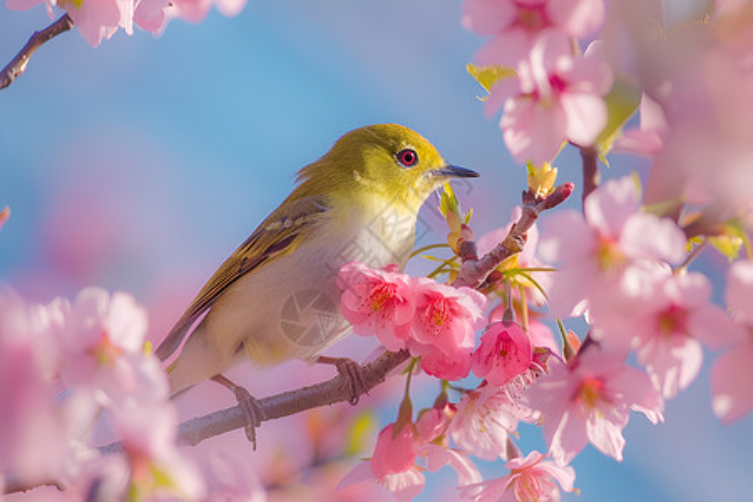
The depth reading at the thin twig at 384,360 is 13.9 inches.
